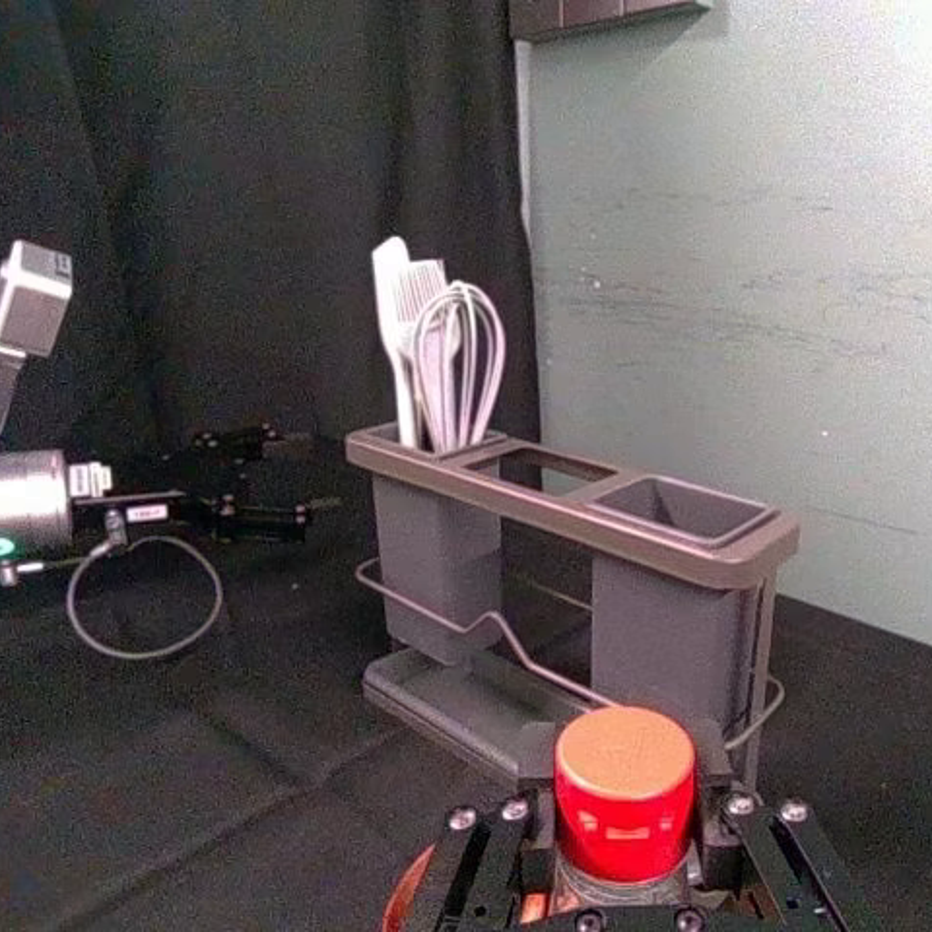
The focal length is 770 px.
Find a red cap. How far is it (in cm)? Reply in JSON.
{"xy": [628, 793], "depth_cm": 13.2}
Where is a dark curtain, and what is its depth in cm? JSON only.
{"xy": [276, 255], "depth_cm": 90.4}
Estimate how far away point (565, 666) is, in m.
0.488
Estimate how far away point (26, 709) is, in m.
0.441
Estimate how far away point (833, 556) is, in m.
0.868
